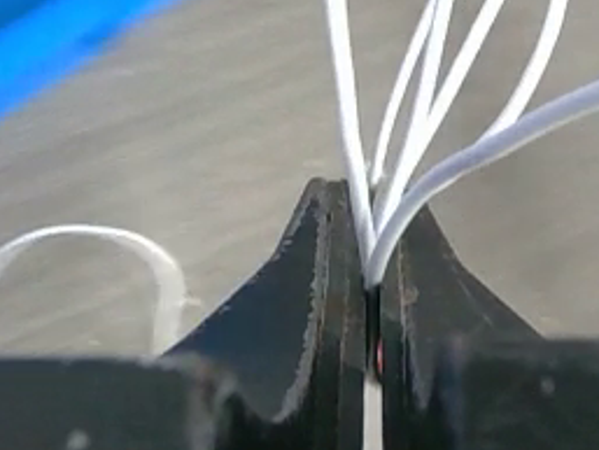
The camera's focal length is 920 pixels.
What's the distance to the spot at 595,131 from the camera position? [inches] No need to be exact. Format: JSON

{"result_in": 15}

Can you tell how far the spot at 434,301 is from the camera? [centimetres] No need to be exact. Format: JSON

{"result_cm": 9}

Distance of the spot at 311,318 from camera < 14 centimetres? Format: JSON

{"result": true}

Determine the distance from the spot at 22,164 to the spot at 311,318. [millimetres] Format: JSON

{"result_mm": 219}

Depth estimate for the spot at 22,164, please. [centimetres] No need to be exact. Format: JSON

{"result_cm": 29}

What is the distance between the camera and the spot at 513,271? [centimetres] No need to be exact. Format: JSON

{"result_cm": 35}

